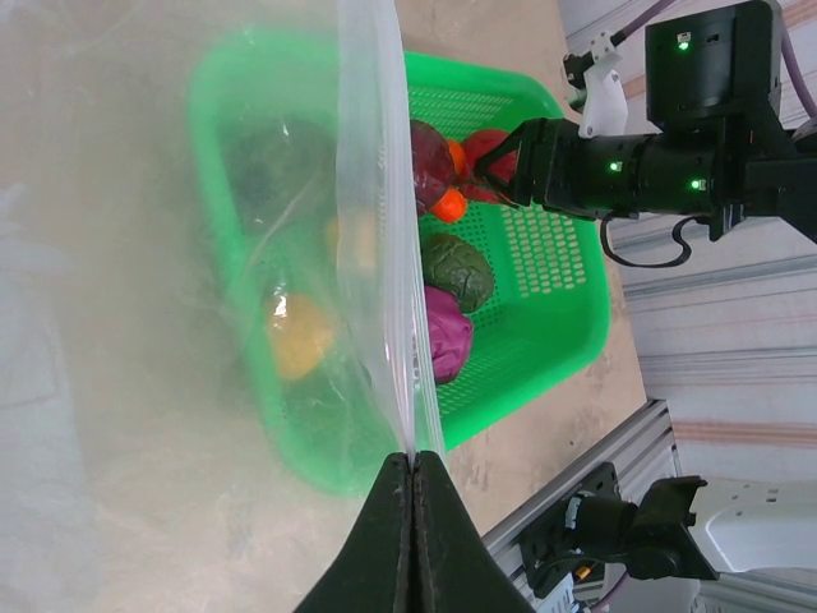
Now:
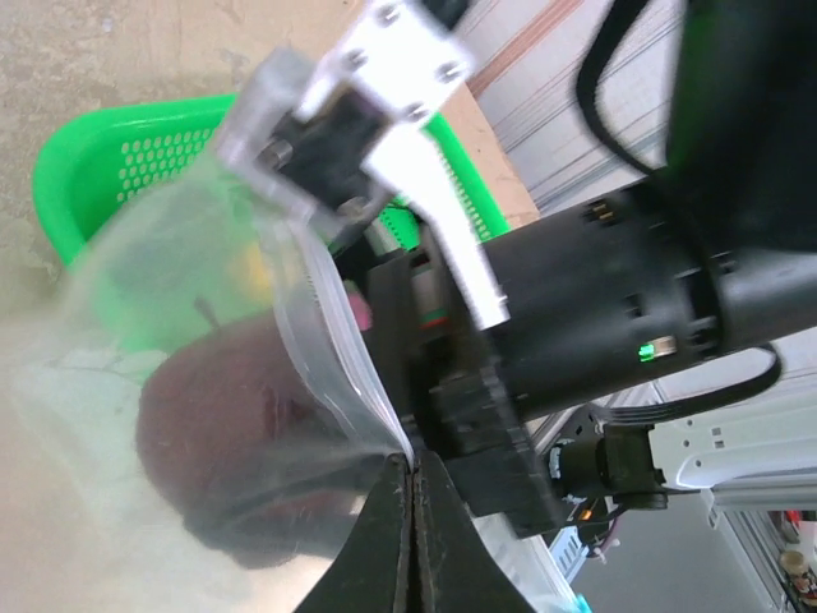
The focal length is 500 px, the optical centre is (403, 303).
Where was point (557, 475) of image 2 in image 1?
[571, 525]
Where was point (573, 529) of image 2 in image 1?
[570, 583]
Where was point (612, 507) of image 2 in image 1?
[611, 571]
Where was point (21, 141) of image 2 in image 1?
[162, 33]
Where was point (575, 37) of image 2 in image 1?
hidden
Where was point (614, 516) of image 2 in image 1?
[613, 581]
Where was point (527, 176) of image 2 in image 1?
hidden
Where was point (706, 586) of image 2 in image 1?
out of view
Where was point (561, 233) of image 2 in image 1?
moved
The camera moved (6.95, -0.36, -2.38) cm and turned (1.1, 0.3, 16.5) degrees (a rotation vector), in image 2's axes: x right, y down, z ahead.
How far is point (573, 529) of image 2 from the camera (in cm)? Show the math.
Same point in image 1: (570, 583)
Lens distortion: small
Without the rotation = (570, 583) rotated by (-1.1, -0.3, -16.5) degrees = (643, 536)
Shift in x = 643 − 573 = 70 px
Pixels from centre = 643 − 403 = 240 px
Depth = (focal length × move right − pixels from centre × move ahead) / shift = (500 × 6.95 − 240 × (-2.38)) / 70 = (3475 − (-571.2)) / 70 = 4046.2 / 70 = 57.8 cm
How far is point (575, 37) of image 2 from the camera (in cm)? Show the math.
Same point in image 1: hidden, so can't triangulate
Estimated depth ≈ 69.6 cm
